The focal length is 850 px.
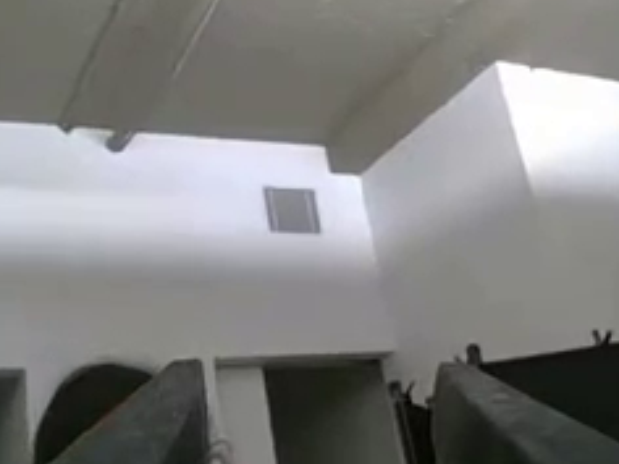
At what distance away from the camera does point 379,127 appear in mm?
3827

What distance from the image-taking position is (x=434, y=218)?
143.79 inches

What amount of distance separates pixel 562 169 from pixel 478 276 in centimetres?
52.0

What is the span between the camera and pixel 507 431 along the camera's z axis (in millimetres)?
84

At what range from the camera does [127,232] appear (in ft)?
11.615

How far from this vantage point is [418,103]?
143.17 inches

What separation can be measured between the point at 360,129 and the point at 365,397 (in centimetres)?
120.2

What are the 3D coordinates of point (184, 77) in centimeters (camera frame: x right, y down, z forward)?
(-50.7, -62.3, 341.0)

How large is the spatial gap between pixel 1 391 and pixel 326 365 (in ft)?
4.651

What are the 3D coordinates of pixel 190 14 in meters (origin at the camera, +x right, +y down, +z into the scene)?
(-0.433, -0.781, 3.039)

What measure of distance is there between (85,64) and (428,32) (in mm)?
1346

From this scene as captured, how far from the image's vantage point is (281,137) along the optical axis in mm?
3983

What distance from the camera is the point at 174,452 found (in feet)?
0.258

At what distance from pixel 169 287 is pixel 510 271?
1.370m

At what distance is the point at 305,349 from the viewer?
3.677m

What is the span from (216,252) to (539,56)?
1.544 meters

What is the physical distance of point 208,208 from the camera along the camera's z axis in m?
3.745

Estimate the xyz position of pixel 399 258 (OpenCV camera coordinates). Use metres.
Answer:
(0.396, 0.118, 3.822)
